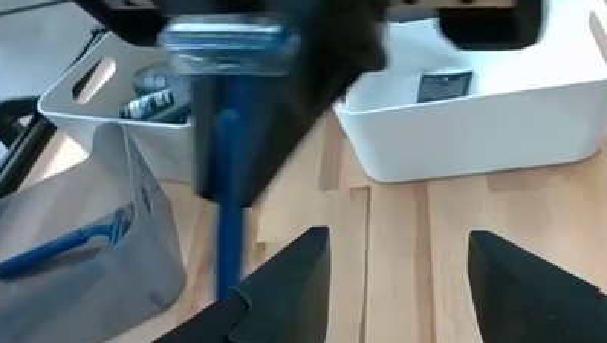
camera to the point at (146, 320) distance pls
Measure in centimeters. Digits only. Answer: 36.4
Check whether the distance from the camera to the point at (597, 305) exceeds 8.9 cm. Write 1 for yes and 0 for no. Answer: 0
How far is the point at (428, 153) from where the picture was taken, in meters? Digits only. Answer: 0.343
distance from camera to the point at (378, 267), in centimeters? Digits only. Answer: 33.4
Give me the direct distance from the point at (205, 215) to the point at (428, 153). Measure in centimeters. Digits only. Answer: 18.9
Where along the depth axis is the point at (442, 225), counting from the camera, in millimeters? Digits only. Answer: 339
